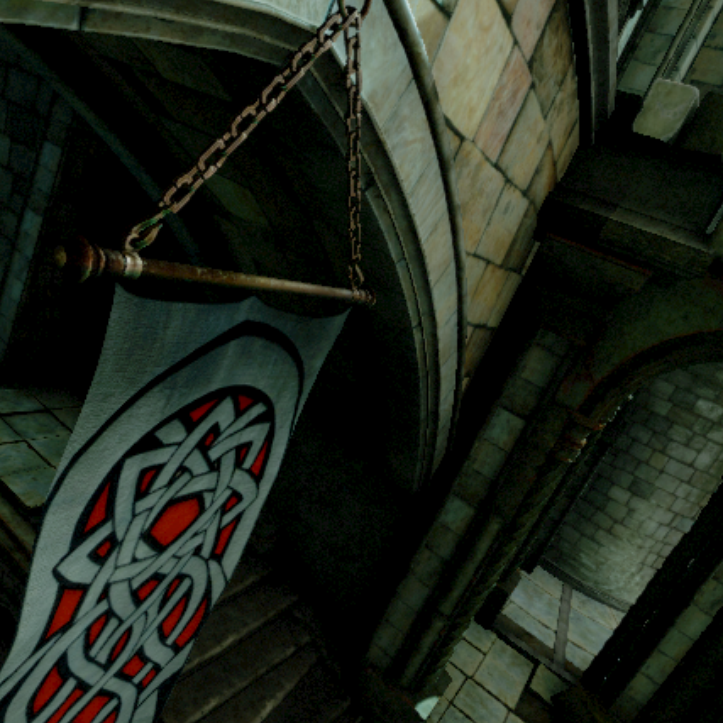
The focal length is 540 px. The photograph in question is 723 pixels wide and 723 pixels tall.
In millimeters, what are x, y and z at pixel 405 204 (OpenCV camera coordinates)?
(255, -916, 3328)

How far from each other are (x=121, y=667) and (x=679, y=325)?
18.0ft

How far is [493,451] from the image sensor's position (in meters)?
6.13

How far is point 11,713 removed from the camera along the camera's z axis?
2.50m

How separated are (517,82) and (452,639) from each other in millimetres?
6004

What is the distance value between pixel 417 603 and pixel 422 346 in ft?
12.0

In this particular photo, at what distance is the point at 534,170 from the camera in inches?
200

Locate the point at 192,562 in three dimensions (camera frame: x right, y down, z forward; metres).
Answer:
(-1.03, 1.23, 3.16)

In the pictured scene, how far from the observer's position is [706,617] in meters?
8.45

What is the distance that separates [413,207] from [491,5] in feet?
3.85

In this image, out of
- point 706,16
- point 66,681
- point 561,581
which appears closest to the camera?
point 66,681

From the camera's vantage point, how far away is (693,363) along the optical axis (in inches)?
212

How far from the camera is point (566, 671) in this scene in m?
10.1

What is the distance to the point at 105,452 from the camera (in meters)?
2.06

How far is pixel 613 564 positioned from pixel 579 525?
4.03 feet

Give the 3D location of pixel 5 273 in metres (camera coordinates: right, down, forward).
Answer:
(-6.25, -1.50, 9.50)

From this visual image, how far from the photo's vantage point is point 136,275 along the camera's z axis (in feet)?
5.70

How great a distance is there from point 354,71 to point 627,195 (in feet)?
13.6

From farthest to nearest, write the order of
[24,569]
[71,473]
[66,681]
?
[24,569] > [66,681] > [71,473]

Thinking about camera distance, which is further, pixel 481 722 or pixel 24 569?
pixel 481 722

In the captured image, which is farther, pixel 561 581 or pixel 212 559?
pixel 561 581

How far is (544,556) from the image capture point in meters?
14.1
